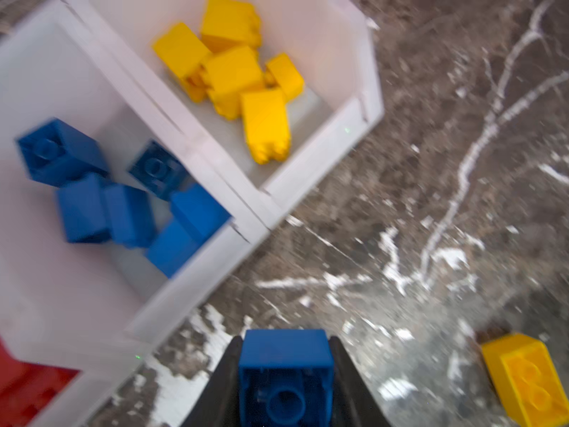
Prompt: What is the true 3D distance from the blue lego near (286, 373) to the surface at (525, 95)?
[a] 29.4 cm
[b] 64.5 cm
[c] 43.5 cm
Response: a

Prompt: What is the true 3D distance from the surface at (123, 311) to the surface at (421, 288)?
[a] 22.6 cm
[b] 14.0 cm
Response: a

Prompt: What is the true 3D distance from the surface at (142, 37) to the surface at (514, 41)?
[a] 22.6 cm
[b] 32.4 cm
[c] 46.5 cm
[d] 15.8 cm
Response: b

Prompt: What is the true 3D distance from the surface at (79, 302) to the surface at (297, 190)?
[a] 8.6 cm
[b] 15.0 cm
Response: b

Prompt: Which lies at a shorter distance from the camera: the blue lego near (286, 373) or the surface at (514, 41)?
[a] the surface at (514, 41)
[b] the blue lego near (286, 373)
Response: b

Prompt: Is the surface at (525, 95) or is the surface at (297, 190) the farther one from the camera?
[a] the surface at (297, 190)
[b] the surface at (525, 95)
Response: b

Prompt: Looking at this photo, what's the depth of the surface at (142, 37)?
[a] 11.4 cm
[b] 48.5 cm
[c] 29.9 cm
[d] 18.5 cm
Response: d

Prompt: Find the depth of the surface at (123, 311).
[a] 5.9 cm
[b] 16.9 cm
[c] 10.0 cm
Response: b

